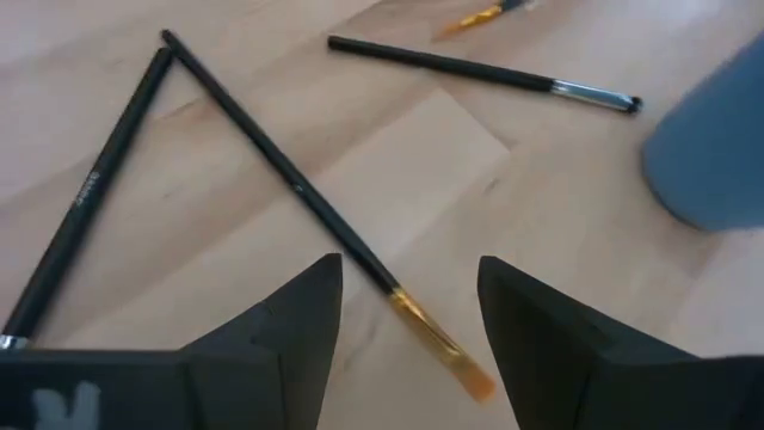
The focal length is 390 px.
Input: With depth held fixed, what translation aligns the gripper with the thin black paintbrush at pixel (475, 381)? I need it in cm. Round it. Use signs: + is left and up.
Output: [-2, -4]
Input: Is the gripper going to be short of the brush shaft at pixel (295, 179) even after moving 5 centimeters in the direction it points? (yes/no)
Output: no
Input: In the gripper's own coordinates, how far up or down is the brush shaft at pixel (295, 179) from its approach axis? I need it in cm. Round it. Count up as positive.
Output: +2
Input: Find the distance between the thin black paintbrush at pixel (475, 381) and the camera. I need it in cm. Round it.
Output: 12
Input: If you want to line up with the brush shaft at pixel (295, 179), is it a left or a right move?
Output: left
